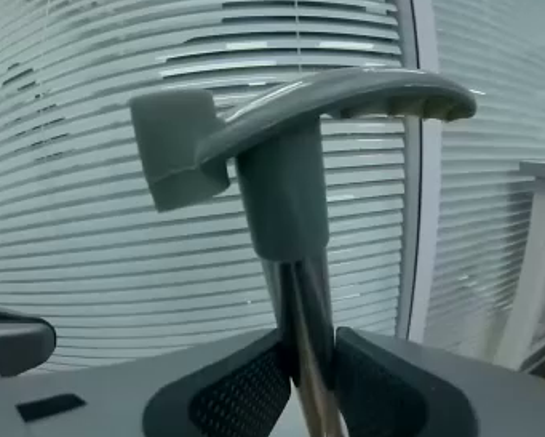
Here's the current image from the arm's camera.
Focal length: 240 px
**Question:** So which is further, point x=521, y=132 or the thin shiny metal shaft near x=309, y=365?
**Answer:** The farther one is point x=521, y=132.

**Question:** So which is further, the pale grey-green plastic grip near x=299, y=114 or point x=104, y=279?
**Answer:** The farther one is point x=104, y=279.

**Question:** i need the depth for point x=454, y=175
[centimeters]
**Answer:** Roughly 28.7 centimeters.

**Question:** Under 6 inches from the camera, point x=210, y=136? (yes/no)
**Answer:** Yes.

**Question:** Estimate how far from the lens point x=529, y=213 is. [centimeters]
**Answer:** Point x=529, y=213 sits about 30.4 centimeters away.

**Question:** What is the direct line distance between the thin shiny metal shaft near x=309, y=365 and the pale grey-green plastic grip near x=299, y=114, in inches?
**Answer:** Around 3.6 inches.

